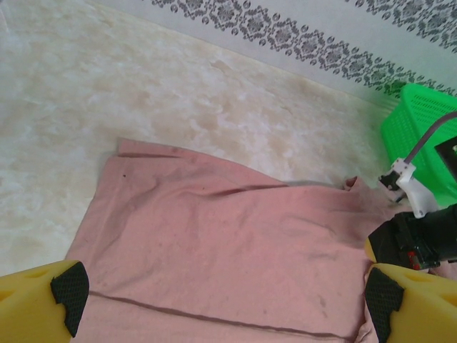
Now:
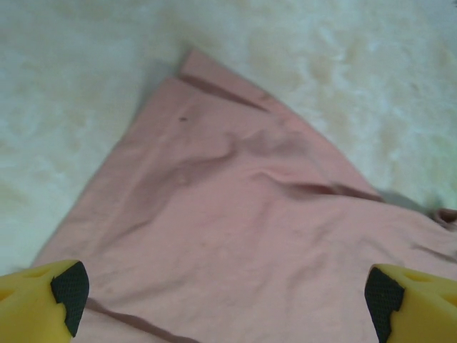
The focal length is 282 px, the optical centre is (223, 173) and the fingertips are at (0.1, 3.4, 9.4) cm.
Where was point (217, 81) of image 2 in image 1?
[140, 150]
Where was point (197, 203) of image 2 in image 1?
[146, 219]
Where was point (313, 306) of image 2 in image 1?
[257, 270]
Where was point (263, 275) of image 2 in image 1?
[210, 256]
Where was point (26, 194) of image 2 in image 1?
[42, 241]
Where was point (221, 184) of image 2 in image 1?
[158, 204]
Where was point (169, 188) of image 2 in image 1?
[125, 215]
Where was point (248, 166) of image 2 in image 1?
[171, 189]
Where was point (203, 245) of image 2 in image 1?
[160, 245]
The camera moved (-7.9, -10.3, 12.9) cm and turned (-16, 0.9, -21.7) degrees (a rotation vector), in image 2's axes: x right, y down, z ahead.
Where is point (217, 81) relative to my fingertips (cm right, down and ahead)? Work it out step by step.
In image 1: (140, 150)
Lens distortion: small
Corrected for the turn = (140, 150) rotated by (16, -0.9, 21.7) degrees = (160, 35)
Disparity in x = 160 - 217 = -57 px
Pixels from centre = 160 - 223 = -63 px
Depth = (focal length * move right - pixels from centre * move ahead) / disparity = (282 * (-7.9) - (-63) * 12.9) / (-57) = (-2227.8 - (-812.7)) / (-57) = -1415.1 / (-57) = 24.8 cm
Right of the camera = (x - centre x) * depth / focal length = (217 - 223) * 24.8 / 282 = -0.5 cm
Down from the camera = (y - centre y) * depth / focal length = (81 - 173) * 24.8 / 282 = -8.1 cm
From the fingertips = (right, down, depth) - fingertips = (-0.5, -8.1, 24.8) - (0.1, 3.4, 9.4) = (-0.6, -11.5, 15.4) cm
Between the fingers? no
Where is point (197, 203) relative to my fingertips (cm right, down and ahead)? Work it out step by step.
In image 1: (146, 219)
Lens distortion: small
Corrected for the turn = (146, 219) rotated by (16, -0.9, 21.7) degrees = (144, 109)
Disparity in y = 109 - 203 = -94 px
Pixels from centre = 109 - 173 = -64 px
Depth = (focal length * move down - pixels from centre * move ahead) / disparity = (282 * (-10.3) - (-64) * 12.9) / (-94) = (-2904.6 - (-825.6)) / (-94) = -2079 / (-94) = 22.1 cm
Right of the camera = (x - centre x) * depth / focal length = (197 - 223) * 22.1 / 282 = -2.0 cm
Down from the camera = (y - centre y) * depth / focal length = (203 - 173) * 22.1 / 282 = 2.4 cm
From the fingertips = (right, down, depth) - fingertips = (-2.0, 2.4, 22.1) - (0.1, 3.4, 9.4) = (-2.1, -1.0, 12.7) cm
Between the fingers? no
